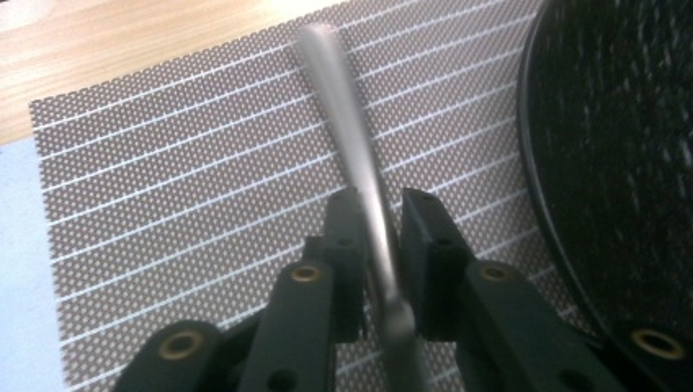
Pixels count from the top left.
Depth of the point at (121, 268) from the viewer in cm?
10.9
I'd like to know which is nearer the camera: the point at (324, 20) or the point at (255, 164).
point at (255, 164)
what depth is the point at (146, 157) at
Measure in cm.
12.2
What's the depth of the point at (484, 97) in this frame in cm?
13.0
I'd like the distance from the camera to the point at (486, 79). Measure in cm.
13.3
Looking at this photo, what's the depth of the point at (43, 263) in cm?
10.9
